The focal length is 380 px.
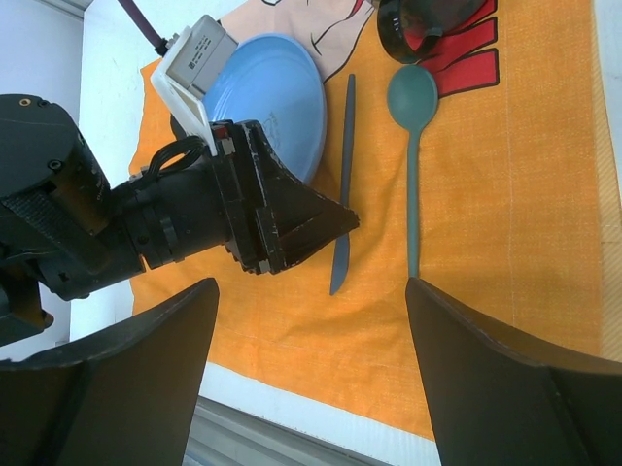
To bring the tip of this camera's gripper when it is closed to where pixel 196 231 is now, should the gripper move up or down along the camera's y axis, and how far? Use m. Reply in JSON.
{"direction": "up", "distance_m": 0.022}

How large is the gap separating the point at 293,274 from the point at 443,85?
200 millimetres

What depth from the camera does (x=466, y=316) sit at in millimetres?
100

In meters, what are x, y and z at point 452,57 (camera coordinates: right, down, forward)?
(0.099, -0.127, 0.265)

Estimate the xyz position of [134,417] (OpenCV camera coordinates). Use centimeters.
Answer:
(-3.9, 3.9, 8.2)

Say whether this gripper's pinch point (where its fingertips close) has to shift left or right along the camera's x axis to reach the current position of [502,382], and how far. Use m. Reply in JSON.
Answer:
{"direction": "right", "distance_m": 0.038}

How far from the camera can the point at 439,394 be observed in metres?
0.11

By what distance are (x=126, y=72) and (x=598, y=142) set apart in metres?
0.68

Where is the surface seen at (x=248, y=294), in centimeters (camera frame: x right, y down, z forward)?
(-6.6, 5.9, 39.5)

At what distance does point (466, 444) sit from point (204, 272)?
39.7 centimetres

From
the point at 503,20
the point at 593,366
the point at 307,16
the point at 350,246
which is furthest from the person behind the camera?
the point at 307,16

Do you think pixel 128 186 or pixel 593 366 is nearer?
pixel 593 366

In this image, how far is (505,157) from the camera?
241 mm

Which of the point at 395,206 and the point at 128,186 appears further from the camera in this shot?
the point at 395,206

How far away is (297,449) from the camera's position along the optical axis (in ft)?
1.14

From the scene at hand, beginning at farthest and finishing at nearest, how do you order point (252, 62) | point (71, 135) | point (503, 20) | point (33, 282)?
point (252, 62) → point (503, 20) → point (33, 282) → point (71, 135)

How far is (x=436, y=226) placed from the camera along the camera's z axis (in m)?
0.27

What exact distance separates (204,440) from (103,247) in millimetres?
336

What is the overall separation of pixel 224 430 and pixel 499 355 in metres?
0.42

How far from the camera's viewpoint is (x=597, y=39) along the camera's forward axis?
0.21m

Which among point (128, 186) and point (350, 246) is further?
point (350, 246)

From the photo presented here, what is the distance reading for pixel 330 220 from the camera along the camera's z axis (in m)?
0.28

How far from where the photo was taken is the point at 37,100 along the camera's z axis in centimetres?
16.0

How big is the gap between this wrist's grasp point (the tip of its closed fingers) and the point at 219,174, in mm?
104

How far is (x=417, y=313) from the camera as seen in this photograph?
5.25 inches

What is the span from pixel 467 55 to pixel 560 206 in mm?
119

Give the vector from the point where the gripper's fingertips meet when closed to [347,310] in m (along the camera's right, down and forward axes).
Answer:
(0.031, 0.042, 0.166)
